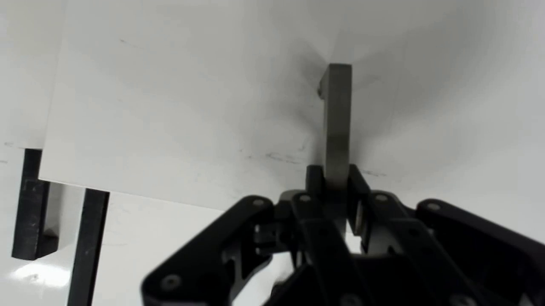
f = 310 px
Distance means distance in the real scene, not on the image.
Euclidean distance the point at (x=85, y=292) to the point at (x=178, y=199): 6 inches
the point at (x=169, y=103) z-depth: 7 inches
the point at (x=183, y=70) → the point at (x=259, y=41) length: 2 inches
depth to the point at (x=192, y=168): 7 inches
